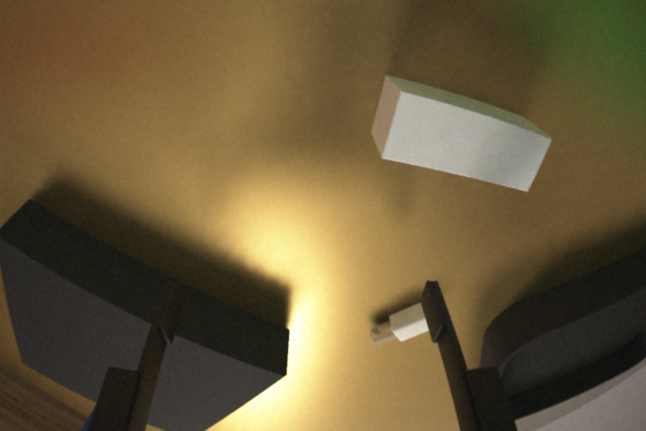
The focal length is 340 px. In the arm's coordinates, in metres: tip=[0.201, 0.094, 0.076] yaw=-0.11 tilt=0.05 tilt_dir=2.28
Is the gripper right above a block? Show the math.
Block: at (457, 135)
Going straight down, the gripper lands at: (304, 244)
Error right in the picture ~ 0.053 m
Error up in the picture ~ 0.068 m
Picture right, in the arm's axes = (cos(yaw), sin(yaw)) = (cos(-0.11), sin(-0.11)) = (0.994, -0.110)
Picture up, in the arm's axes = (-sin(yaw), cos(yaw)) = (0.110, 0.994)
Move = error right * picture right + error up * picture up = 0.053 * (0.994, -0.110) + 0.068 * (0.110, 0.994) = (0.060, 0.062) m
Goal = tip + move = (0.201, 0.094) + (0.060, 0.062) = (0.261, 0.156) m
Length of the move = sqrt(0.060**2 + 0.062**2) = 0.086 m
Lined up (within 0.02 m)? 0.086 >= 0.02, so no
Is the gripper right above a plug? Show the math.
Plug: at (400, 326)
Going straight down, the gripper lands at: (304, 244)
Error right in the picture ~ 0.056 m
Error up in the picture ~ -0.052 m
Picture right, in the arm's axes = (cos(yaw), sin(yaw)) = (cos(-0.11), sin(-0.11)) = (0.994, -0.110)
Picture up, in the arm's axes = (-sin(yaw), cos(yaw)) = (0.110, 0.994)
Move = error right * picture right + error up * picture up = 0.056 * (0.994, -0.110) + (-0.052) * (0.110, 0.994) = (0.050, -0.058) m
Goal = tip + move = (0.201, 0.094) + (0.050, -0.058) = (0.251, 0.036) m
Length of the move = sqrt(0.050**2 + (-0.058)**2) = 0.077 m
Lined up (within 0.02 m)? 0.077 >= 0.02, so no
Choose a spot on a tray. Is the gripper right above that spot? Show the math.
Tray: at (590, 340)
Going straight down, the gripper lands at: (304, 244)
Error right in the picture ~ 0.272 m
Error up in the picture ~ -0.121 m
Picture right, in the arm's axes = (cos(yaw), sin(yaw)) = (cos(-0.11), sin(-0.11)) = (0.994, -0.110)
Picture up, in the arm's axes = (-sin(yaw), cos(yaw)) = (0.110, 0.994)
Move = error right * picture right + error up * picture up = 0.272 * (0.994, -0.110) + (-0.121) * (0.110, 0.994) = (0.257, -0.150) m
Goal = tip + move = (0.201, 0.094) + (0.257, -0.150) = (0.458, -0.056) m
Length of the move = sqrt(0.257**2 + (-0.150)**2) = 0.298 m
Lined up (within 0.02 m)? 0.298 >= 0.02, so no
